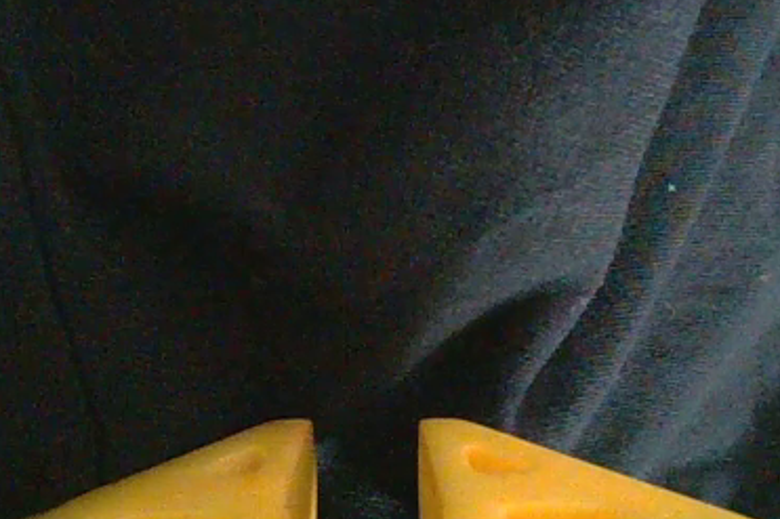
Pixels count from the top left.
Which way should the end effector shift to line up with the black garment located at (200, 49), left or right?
left
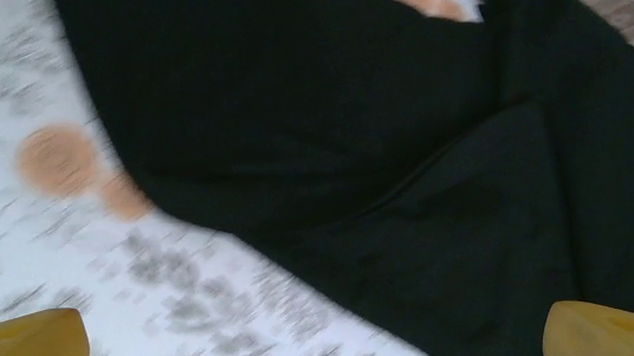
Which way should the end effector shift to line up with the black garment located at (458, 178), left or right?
right
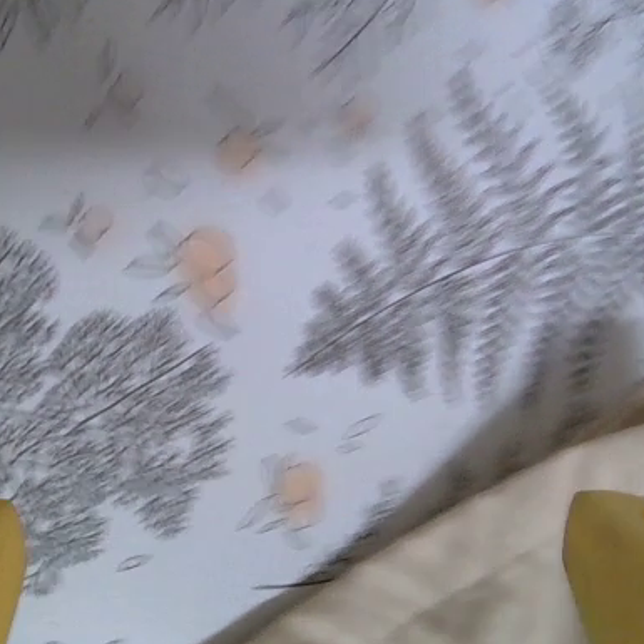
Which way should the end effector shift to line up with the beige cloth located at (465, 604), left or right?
right
